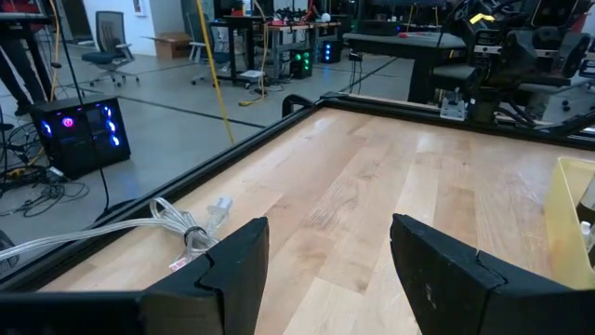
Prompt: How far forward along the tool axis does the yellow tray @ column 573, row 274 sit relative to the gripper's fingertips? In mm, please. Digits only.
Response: 109

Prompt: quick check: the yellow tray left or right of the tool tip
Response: right

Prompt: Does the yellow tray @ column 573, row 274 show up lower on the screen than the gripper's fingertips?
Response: yes

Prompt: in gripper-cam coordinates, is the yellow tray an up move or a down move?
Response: down

